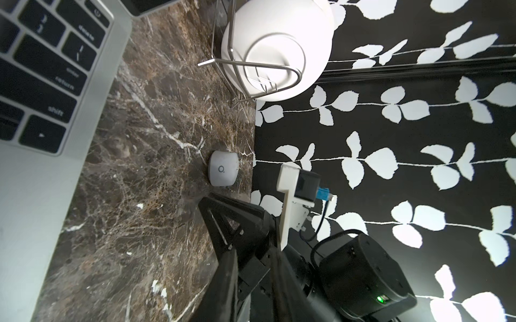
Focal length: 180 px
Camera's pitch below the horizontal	11°
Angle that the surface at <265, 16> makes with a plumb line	3°
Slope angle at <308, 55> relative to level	73°
